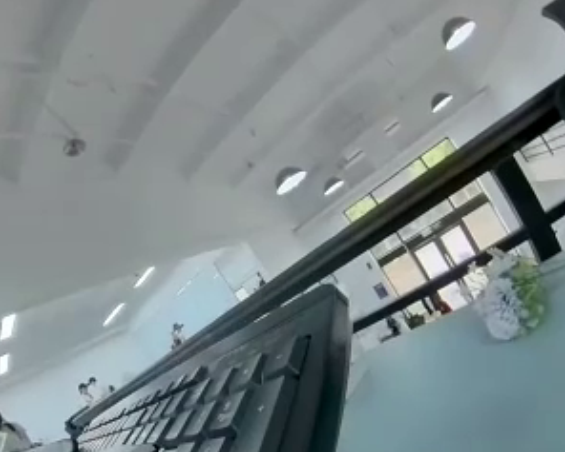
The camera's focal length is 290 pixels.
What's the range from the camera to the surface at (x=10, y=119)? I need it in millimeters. 1906 mm
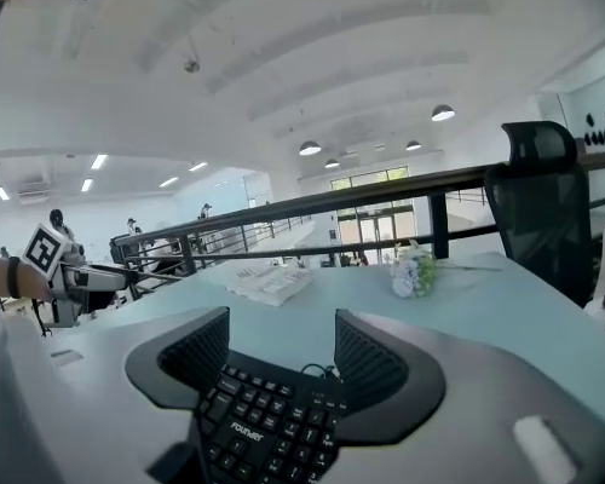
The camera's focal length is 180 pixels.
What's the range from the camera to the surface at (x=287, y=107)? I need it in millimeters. 3458 mm
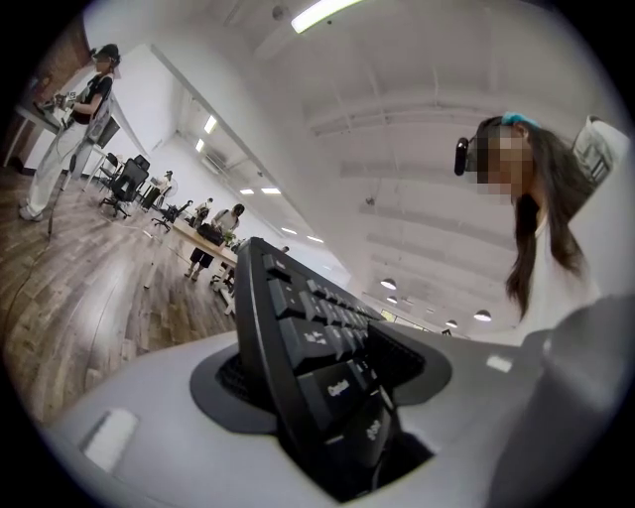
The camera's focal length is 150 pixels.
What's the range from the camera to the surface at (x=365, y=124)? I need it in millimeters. 1906 mm
